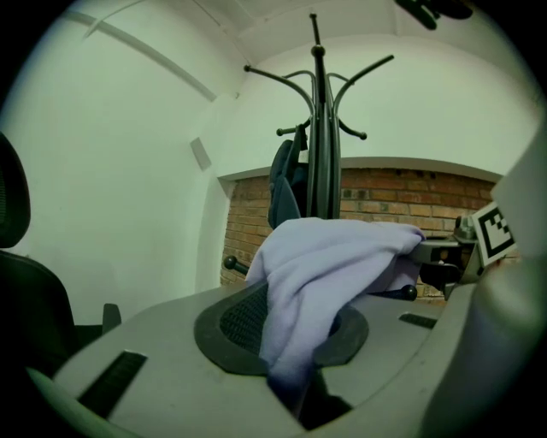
- which farther the surface at [314, 128] vs the dark garment at [285, 184]: surface at [314, 128]
- 3D distance between the dark garment at [285, 184] and the surface at [215, 171] (millimetres): 837
- the surface at [364, 146] camera depth (millimetres): 409
- the surface at [175, 290] depth (millimetres): 689
- the surface at [215, 171] vs the surface at [302, 177] farther: surface at [215, 171]
